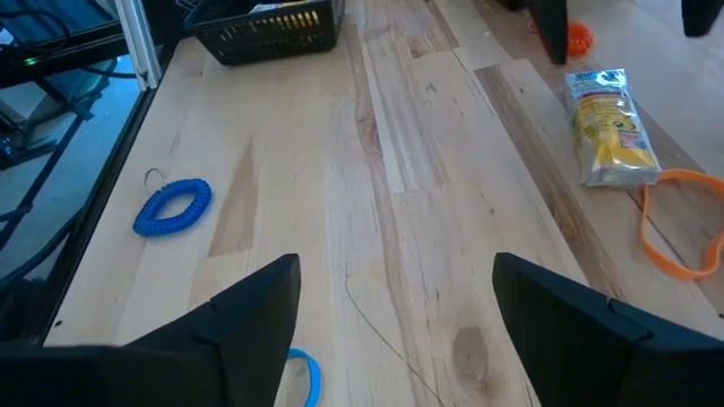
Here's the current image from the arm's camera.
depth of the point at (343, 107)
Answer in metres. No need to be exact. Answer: 0.31
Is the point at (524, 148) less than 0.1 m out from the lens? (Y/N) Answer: N.
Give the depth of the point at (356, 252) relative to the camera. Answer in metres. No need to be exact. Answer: 0.22
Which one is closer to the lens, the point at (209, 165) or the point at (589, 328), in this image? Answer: point at (589, 328)
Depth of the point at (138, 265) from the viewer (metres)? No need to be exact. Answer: 0.25
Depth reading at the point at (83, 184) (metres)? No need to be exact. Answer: 0.32
